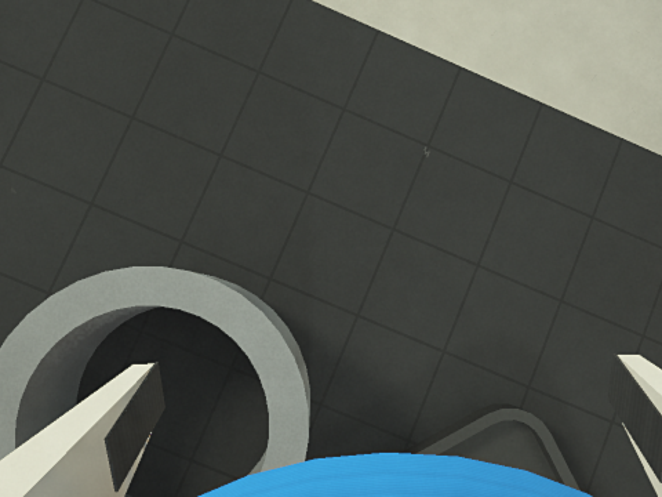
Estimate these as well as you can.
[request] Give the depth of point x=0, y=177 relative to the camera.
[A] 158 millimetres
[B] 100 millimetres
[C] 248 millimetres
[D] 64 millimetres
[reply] [C] 248 millimetres
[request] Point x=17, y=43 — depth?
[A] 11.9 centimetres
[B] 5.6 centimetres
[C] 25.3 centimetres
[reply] [C] 25.3 centimetres
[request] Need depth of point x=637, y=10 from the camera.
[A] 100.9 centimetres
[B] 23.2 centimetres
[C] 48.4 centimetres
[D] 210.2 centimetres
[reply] [A] 100.9 centimetres
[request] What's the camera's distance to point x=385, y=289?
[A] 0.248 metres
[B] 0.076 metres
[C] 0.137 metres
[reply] [A] 0.248 metres
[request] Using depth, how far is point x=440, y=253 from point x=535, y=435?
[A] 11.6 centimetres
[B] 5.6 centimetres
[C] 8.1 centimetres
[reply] [C] 8.1 centimetres
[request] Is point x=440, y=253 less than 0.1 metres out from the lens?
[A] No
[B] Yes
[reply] [A] No
